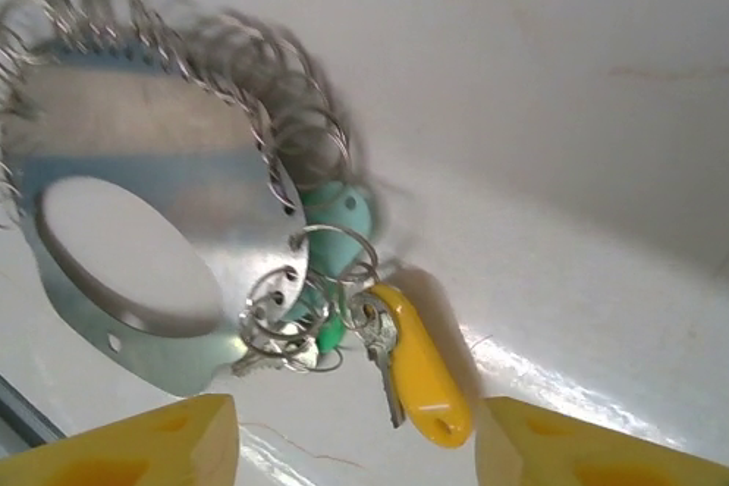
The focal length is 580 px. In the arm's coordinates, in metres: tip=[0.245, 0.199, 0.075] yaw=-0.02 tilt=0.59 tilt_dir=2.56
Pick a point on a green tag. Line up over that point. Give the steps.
Green tag: pixel (341, 231)
Going straight down, the gripper lands at: (480, 311)
Offset right in the image ≈ -0.032 m
Offset up in the image ≈ 0.020 m
Image right, in the arm's axes = (cos(yaw), sin(yaw)) = (cos(-0.02), sin(-0.02)) = (1.000, -0.020)
Image up, in the arm's axes = (-sin(yaw), cos(yaw)) = (0.020, 1.000)
Move = offset right × image right + offset up × image up = -0.032 × (1.000, -0.020) + 0.020 × (0.020, 1.000) = (-0.032, 0.021) m
Target = tip + move = (0.245, 0.199) + (-0.032, 0.021) = (0.213, 0.220) m
Distance to move = √((-0.032)² + 0.021²) = 0.038 m
Already lined up (within 0.02 m)? 0.038 ≥ 0.02, so no
